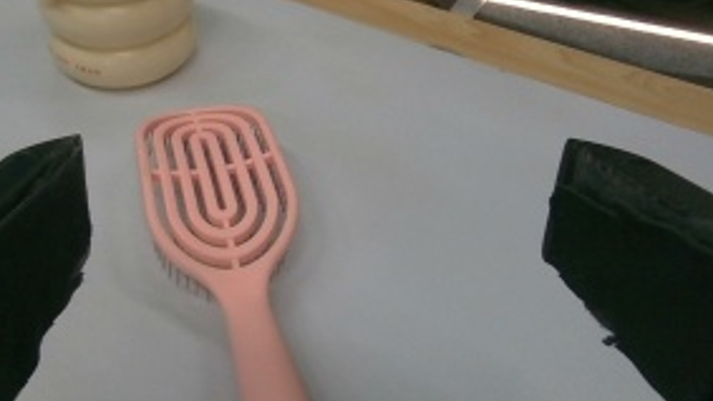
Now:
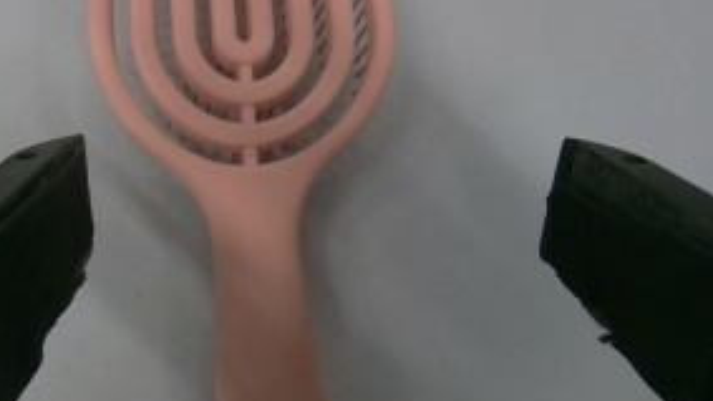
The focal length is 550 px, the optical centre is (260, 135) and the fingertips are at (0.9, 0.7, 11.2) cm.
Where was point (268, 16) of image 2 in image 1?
[233, 197]
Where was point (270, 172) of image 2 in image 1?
[248, 270]
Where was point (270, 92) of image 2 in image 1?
[240, 230]
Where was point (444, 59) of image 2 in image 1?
[338, 213]
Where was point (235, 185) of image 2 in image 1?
[229, 279]
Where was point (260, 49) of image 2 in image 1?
[232, 212]
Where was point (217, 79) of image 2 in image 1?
[212, 228]
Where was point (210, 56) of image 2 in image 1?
[206, 222]
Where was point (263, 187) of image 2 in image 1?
[245, 279]
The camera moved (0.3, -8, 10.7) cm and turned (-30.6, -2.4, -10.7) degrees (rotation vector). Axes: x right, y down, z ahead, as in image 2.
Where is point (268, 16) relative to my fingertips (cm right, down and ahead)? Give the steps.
In image 1: (233, 197)
Lens distortion: small
With the camera's turn undone = (233, 197) rotated by (30.6, 2.4, 10.7) degrees = (273, -114)
Parallax in y = -114 - 16 = -130 px
Pixels from centre = -114 - 135 = -249 px
Depth = (focal length * move down - pixels from centre * move ahead) / parallax = (550 * (-8) - (-249) * 10.7) / (-130) = (-4400 - (-2664.3)) / (-130) = -1735.7 / (-130) = 13.4 cm
Right of the camera = (x - centre x) * depth / focal length = (268 - 260) * 13.4 / 550 = 0.2 cm
Down from the camera = (y - centre y) * depth / focal length = (16 - 135) * 13.4 / 550 = -2.9 cm
From the fingertips = (right, down, depth) - fingertips = (0.2, -2.9, 13.4) - (0.9, 0.7, 11.2) = (-0.7, -3.6, 2.2) cm
If I closed now, would that point be between the fingertips? no
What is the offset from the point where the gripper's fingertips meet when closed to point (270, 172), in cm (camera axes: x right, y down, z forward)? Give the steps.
In image 1: (248, 270)
Lens distortion: small
With the camera's turn undone = (248, 270) rotated by (30.6, 2.4, 10.7) degrees = (275, -32)
Parallax in y = -32 - 172 = -204 px
Pixels from centre = -32 - 135 = -167 px
Depth = (focal length * move down - pixels from centre * move ahead) / parallax = (550 * (-8) - (-167) * 10.7) / (-204) = (-4400 - (-1786.9)) / (-204) = -2613.1 / (-204) = 12.8 cm
Right of the camera = (x - centre x) * depth / focal length = (270 - 260) * 12.8 / 550 = 0.2 cm
Down from the camera = (y - centre y) * depth / focal length = (172 - 135) * 12.8 / 550 = 0.9 cm
From the fingertips = (right, down, depth) - fingertips = (0.2, 0.9, 12.8) - (0.9, 0.7, 11.2) = (-0.7, 0.2, 1.6) cm
If I closed now, would that point be between the fingertips? maybe
